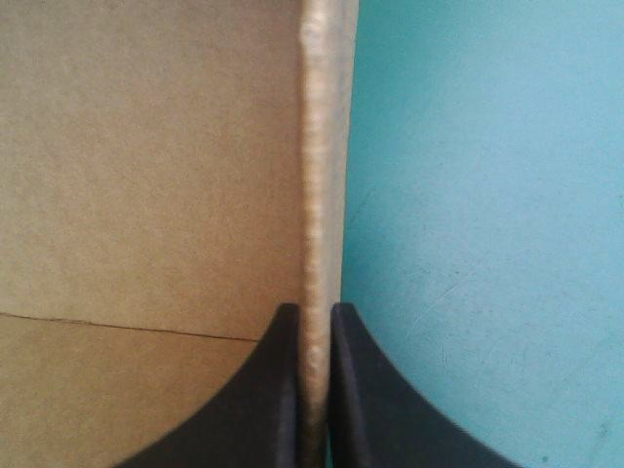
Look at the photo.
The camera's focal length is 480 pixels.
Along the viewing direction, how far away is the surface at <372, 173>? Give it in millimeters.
The camera is 350 mm from the surface at <372, 173>.
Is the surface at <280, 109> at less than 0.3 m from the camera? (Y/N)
Y
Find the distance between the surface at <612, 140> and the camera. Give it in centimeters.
Somewhere near 32.7 cm.
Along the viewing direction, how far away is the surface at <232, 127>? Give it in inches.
Estimated at 6.7 in.
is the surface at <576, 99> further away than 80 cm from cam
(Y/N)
N
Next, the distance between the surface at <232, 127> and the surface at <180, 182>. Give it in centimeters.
Close to 2.9 cm.
